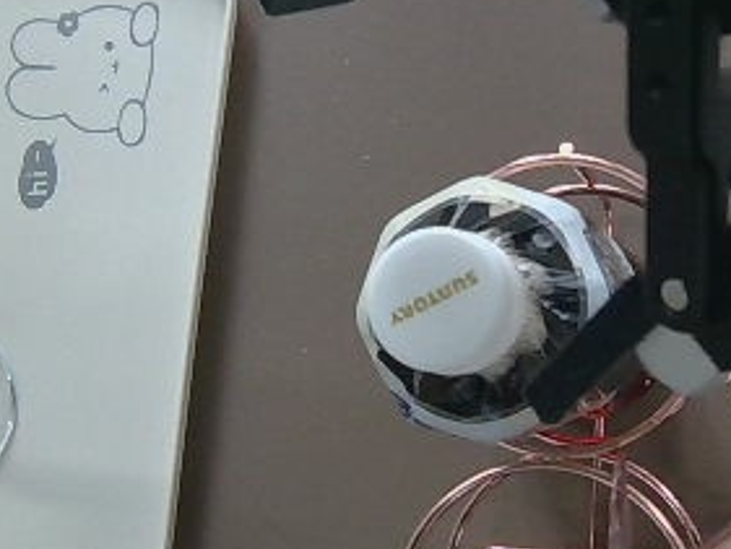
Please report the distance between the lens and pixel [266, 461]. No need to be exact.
Looks like 479 millimeters.

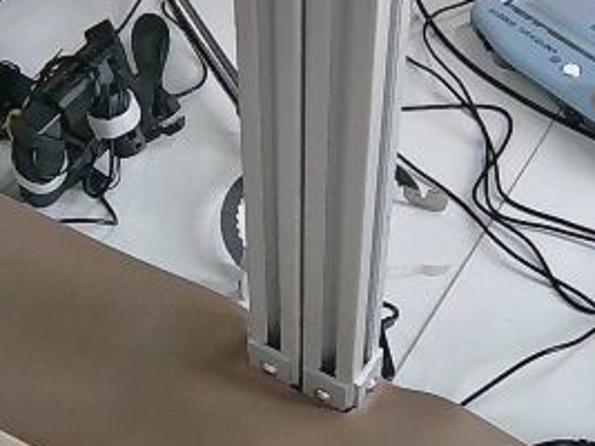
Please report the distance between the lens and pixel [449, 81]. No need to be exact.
Looks like 891 millimeters.

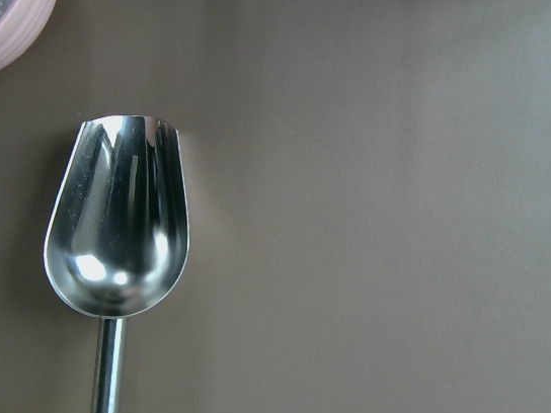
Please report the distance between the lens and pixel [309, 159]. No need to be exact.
Looks like 362 millimeters.

